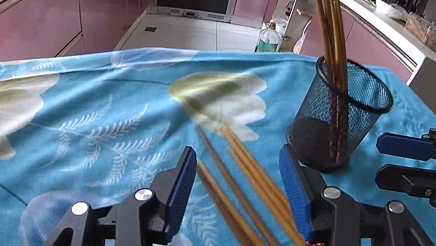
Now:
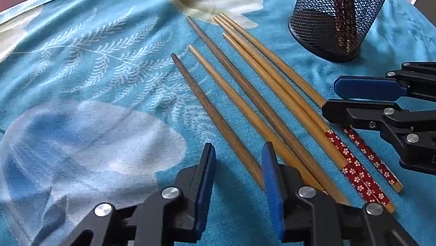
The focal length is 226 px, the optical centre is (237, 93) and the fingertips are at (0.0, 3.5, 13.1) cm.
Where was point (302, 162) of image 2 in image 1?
out of view
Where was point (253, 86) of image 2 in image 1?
[250, 201]
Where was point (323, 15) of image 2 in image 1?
[320, 125]
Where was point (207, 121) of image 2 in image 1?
[211, 230]
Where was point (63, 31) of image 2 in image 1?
[80, 115]
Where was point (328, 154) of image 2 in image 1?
out of view
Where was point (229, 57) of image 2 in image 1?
[231, 172]
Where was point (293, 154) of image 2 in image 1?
out of view
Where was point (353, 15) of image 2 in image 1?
[345, 132]
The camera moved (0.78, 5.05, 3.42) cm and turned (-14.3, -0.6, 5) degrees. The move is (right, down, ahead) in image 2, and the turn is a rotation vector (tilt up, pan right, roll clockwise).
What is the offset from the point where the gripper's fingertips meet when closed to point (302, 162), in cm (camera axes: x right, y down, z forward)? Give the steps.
Match in image 1: out of view, so can't triangulate
Depth by eye ≈ 13.2 cm
Right of the camera ≈ 4.1 cm
Down from the camera ≈ 4.3 cm
From the fingertips = (right, down, depth) - fingertips = (4.1, 4.3, 13.2) - (0.0, 3.5, 13.1) = (4.1, 0.8, 0.1) cm
Is that point where the fingertips would close? maybe
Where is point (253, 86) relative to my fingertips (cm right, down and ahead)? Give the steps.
Match in image 1: (250, 201)
Lens distortion: too large to triangulate
Depth by eye ≈ 16.6 cm
Right of the camera = (x - centre x) * depth / focal length = (253 - 237) * 16.6 / 226 = 1.2 cm
Down from the camera = (y - centre y) * depth / focal length = (86 - 93) * 16.6 / 226 = -0.5 cm
From the fingertips = (right, down, depth) - fingertips = (1.2, -0.5, 16.6) - (0.0, 3.5, 13.1) = (1.2, -4.0, 3.5) cm
Is that point where the fingertips would close? no
